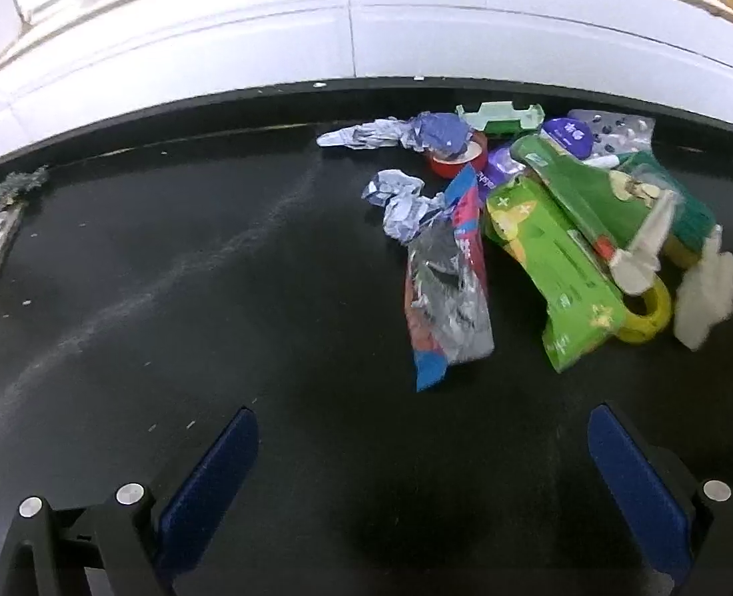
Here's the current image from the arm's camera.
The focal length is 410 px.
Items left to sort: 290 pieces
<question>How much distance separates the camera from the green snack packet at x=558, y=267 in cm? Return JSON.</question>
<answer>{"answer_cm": 22.5}</answer>
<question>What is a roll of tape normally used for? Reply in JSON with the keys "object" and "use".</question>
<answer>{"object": "roll of tape", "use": "sticking or sealing things together"}</answer>
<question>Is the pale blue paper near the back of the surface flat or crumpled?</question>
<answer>The pale blue paper is crumpled.</answer>
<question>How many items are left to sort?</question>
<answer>290 pieces</answer>
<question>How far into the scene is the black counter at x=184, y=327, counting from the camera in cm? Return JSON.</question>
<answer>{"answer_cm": 28.0}</answer>
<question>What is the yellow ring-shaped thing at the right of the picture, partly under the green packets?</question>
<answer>It looks like a roll of yellow tape</answer>
